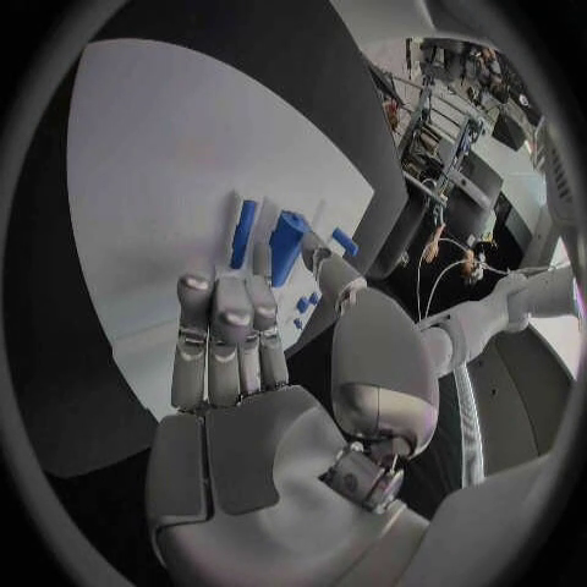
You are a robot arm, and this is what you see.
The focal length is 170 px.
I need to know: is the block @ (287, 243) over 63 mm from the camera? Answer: Yep.
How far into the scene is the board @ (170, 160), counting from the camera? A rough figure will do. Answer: The board @ (170, 160) sits about 70 mm away.
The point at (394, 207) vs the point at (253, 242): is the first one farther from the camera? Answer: Yep.
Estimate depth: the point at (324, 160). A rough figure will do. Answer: 151 mm from the camera.
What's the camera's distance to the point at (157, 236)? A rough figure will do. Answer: About 89 mm from the camera.
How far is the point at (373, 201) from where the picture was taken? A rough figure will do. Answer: The depth is 298 mm.
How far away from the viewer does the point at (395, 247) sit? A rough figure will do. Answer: Roughly 1132 mm from the viewpoint.
